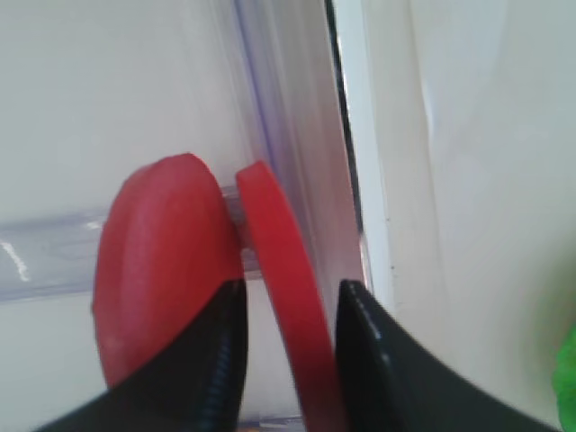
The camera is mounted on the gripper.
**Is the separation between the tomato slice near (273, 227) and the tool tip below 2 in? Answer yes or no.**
yes

